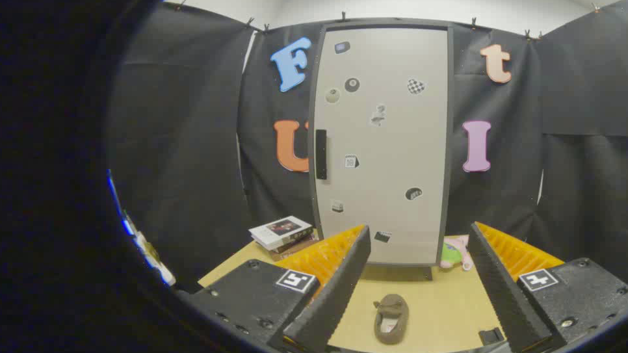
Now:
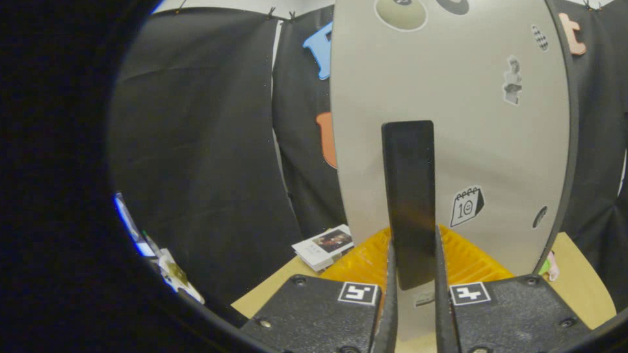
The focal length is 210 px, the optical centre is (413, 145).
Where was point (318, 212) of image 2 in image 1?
[270, 206]
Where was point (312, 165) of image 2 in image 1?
[267, 165]
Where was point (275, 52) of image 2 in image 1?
[246, 61]
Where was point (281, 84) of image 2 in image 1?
[248, 91]
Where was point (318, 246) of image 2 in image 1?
[270, 231]
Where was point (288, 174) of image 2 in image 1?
[246, 170]
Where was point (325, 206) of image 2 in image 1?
[276, 201]
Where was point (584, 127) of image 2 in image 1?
[496, 145]
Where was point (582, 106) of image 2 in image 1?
[495, 127]
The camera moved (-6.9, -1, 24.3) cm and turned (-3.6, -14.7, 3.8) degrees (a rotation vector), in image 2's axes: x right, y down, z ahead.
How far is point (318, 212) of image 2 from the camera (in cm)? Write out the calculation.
In image 1: (270, 206)
Lens distortion: too large to triangulate
Depth by eye ≈ 95.7 cm
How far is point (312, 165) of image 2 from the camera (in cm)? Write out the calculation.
In image 1: (267, 165)
Lens distortion: too large to triangulate
Depth by eye ≈ 92.7 cm
